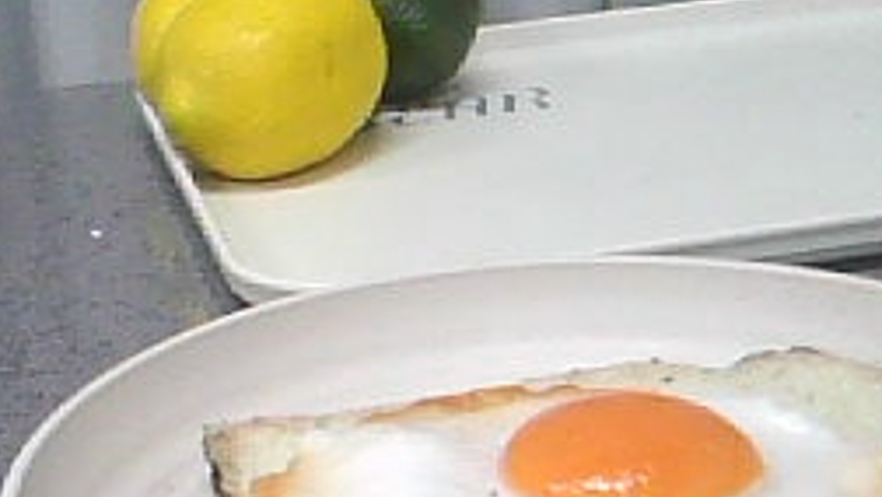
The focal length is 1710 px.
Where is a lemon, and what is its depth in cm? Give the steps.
Pixel: (278, 57)
Endpoints: (165, 125), (374, 20)
Apparent span = √((374 − 165)² + (125 − 20)²) = 234 px
True span ≈ 7.5 cm
Distance from the camera = focal length × true span ÷ apparent span = 1710 × 7.5 ÷ 234 = 54.8 cm
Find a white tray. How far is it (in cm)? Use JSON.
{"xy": [876, 117], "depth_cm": 55.5}
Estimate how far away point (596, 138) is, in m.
0.56
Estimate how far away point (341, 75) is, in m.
0.53
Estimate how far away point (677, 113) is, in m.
0.58
